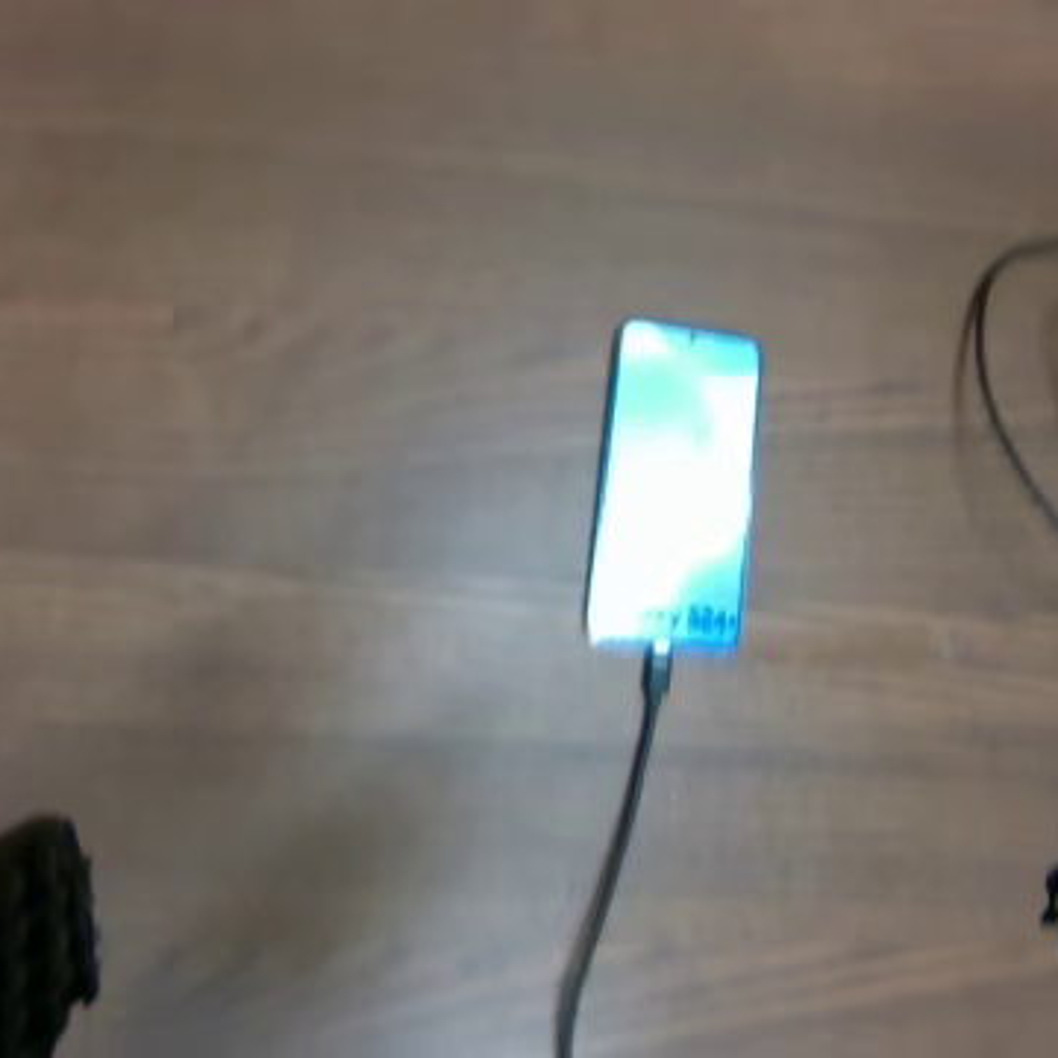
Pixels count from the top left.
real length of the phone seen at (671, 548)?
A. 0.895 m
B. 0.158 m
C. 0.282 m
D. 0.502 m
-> B
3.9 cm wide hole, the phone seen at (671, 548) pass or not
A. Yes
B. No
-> B
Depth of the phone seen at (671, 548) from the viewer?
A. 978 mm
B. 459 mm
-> B
